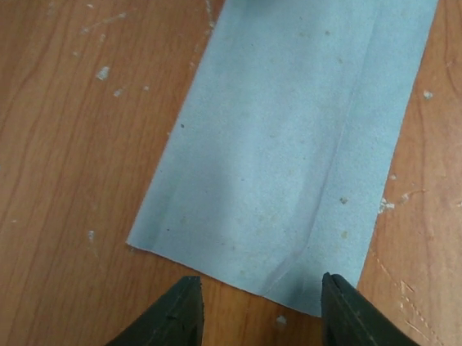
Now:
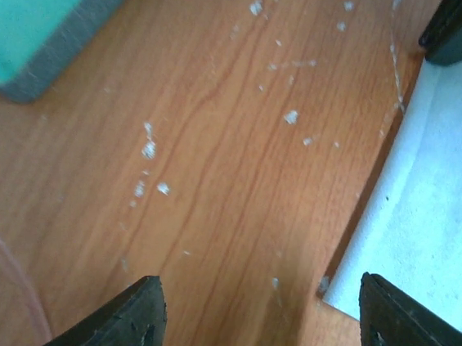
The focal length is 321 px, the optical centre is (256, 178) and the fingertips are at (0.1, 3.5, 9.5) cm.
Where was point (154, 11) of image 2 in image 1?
out of view
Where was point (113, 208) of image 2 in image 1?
out of view
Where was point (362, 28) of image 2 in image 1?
out of view
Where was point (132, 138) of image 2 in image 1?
out of view
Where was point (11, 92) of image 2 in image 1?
out of view
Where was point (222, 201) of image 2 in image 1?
[42, 167]
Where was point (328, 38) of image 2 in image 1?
out of view
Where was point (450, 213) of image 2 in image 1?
[263, 130]
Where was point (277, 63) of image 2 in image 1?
[89, 25]
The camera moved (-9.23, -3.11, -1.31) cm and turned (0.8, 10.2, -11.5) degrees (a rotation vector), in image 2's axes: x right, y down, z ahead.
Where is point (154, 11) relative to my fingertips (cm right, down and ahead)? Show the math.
Match in image 1: out of view, so can't triangulate
Depth by eye ≈ 14.2 cm
Right of the camera = (x - centre x) · depth / focal length = (154 - 256) · 14.2 / 321 = -4.5 cm
Down from the camera = (y - centre y) · depth / focal length = (11 - 178) · 14.2 / 321 = -7.4 cm
From the fingertips = (right, down, depth) - fingertips = (-4.5, -7.4, 14.2) - (0.1, 3.5, 9.5) = (-4.6, -10.9, 4.7) cm
Between the fingers? no
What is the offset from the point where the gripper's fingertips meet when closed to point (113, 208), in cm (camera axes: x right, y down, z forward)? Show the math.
Match in image 1: out of view, so can't triangulate
Depth by eye ≈ 12.1 cm
Right of the camera = (x - centre x) · depth / focal length = (113 - 256) · 12.1 / 321 = -5.4 cm
Down from the camera = (y - centre y) · depth / focal length = (208 - 178) · 12.1 / 321 = 1.1 cm
From the fingertips = (right, down, depth) - fingertips = (-5.4, 1.1, 12.1) - (0.1, 3.5, 9.5) = (-5.5, -2.4, 2.6) cm
Between the fingers? no
